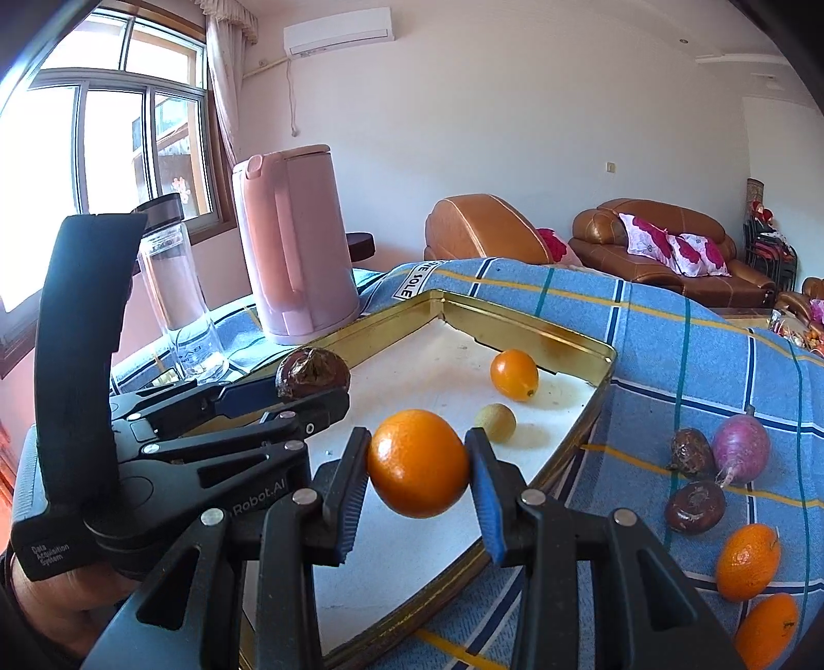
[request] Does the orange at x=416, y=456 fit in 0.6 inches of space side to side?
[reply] no
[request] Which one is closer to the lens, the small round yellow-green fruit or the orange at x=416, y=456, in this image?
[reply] the orange
